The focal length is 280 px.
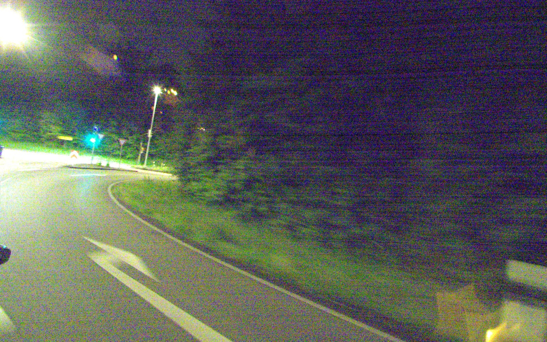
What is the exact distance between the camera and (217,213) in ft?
36.4

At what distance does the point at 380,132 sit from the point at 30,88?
6299cm

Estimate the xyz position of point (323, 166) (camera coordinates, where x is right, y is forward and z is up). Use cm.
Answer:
(160, 917, 37)

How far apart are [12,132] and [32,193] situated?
53.4 m

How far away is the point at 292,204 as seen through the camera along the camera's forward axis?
8864mm

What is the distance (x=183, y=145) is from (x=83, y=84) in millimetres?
63799

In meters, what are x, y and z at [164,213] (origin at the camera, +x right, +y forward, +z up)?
(-3.24, 8.26, -0.98)

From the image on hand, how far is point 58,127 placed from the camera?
48505mm

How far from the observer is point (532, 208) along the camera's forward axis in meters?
4.91

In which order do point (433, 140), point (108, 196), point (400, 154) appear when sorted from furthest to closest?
point (108, 196) > point (400, 154) > point (433, 140)

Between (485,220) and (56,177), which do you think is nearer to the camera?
(485,220)

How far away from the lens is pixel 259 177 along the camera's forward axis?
891 cm

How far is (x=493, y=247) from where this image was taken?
18.4 feet

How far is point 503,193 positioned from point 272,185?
20.4ft

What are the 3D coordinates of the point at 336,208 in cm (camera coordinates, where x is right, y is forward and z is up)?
(178, 807, -83)

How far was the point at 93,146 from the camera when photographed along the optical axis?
169 feet

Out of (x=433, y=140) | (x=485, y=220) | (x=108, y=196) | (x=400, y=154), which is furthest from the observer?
(x=108, y=196)

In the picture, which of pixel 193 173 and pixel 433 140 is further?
pixel 193 173

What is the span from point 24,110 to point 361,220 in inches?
2436

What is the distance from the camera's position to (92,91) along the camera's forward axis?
2146 inches

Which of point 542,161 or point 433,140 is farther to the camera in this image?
point 433,140

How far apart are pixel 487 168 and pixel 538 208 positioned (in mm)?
1540

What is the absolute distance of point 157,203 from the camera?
1065 cm
